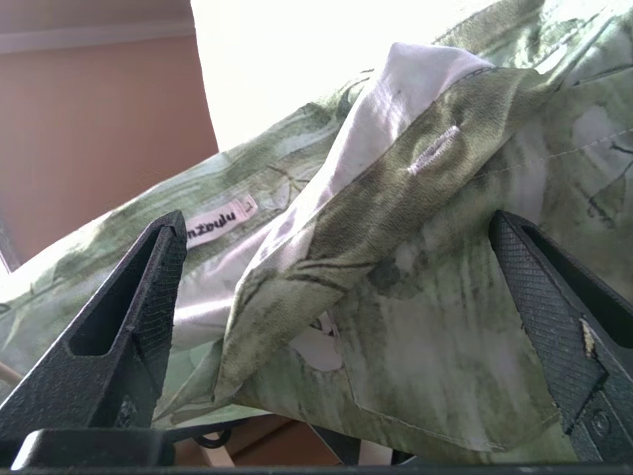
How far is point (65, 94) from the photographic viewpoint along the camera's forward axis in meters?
1.14

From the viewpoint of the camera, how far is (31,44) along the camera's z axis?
1.06 meters

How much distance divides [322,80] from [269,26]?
12.3 cm

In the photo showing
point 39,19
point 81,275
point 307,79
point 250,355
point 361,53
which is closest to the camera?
point 250,355

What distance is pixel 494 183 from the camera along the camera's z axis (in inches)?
5.14

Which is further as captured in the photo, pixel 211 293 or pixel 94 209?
pixel 94 209

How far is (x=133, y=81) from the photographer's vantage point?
4.020 ft

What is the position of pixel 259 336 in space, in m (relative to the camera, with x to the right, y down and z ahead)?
(-0.018, 0.031, 0.131)

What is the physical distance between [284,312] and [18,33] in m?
1.31

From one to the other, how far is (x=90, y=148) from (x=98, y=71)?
0.713 feet

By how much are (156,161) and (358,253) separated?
133.1 centimetres

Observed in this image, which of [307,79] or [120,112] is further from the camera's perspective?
[120,112]

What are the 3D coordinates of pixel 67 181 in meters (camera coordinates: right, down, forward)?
(-0.728, -0.162, 1.195)

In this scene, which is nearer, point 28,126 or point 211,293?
point 211,293

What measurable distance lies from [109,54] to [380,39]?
3.610ft

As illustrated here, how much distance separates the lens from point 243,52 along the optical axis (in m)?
0.57

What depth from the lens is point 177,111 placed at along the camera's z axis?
4.311 feet

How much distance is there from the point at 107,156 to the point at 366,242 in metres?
1.31

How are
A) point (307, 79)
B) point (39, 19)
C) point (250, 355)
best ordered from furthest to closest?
point (39, 19) > point (307, 79) > point (250, 355)

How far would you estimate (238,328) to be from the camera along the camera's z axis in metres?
0.13

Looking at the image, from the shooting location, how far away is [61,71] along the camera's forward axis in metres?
1.12

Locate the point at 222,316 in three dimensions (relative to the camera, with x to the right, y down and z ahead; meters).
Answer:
(-0.034, 0.028, 0.150)

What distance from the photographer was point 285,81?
508 millimetres
